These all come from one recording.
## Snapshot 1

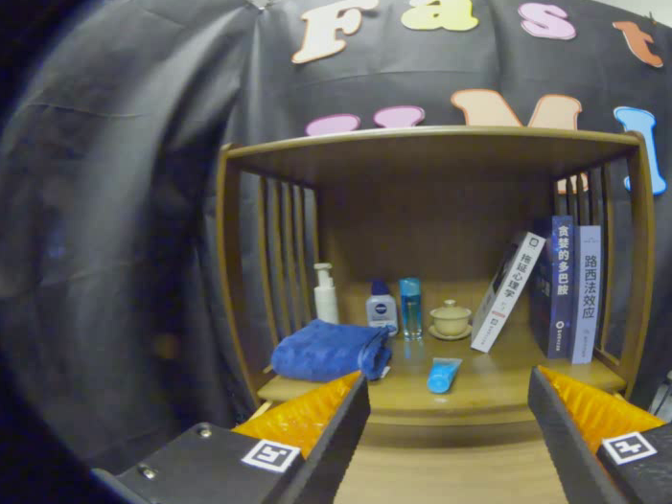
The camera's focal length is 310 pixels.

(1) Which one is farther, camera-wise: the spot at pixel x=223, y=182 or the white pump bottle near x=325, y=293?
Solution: The white pump bottle near x=325, y=293.
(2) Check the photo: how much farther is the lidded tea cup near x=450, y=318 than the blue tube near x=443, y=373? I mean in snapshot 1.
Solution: 0.166 metres.
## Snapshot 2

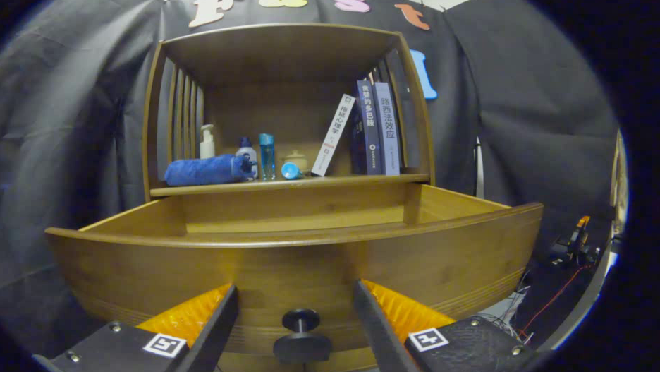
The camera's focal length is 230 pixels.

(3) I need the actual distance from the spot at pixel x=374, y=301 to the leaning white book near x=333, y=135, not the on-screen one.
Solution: 0.498 metres.
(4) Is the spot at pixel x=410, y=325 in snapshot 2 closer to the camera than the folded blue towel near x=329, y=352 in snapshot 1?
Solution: Yes.
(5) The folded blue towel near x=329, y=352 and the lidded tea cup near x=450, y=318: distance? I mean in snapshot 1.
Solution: 0.250 metres.
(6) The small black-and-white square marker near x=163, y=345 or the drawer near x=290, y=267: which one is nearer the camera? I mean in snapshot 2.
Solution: The small black-and-white square marker.
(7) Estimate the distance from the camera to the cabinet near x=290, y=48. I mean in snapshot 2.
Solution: 0.467 metres.
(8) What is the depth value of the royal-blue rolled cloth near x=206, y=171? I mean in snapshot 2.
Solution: 0.388 metres.
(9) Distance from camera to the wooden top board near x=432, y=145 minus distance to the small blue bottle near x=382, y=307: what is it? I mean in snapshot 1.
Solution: -0.260 metres.
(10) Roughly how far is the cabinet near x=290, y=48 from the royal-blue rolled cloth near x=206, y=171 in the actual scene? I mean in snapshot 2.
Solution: 0.394 metres.
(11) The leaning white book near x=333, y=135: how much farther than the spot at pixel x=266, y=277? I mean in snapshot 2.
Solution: 0.424 metres.
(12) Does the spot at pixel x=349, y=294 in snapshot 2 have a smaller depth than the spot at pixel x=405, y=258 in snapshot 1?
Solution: Yes.
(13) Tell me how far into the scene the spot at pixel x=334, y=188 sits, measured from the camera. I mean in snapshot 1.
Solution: 0.698 metres.
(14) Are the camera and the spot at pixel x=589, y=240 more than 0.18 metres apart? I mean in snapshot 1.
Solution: Yes.
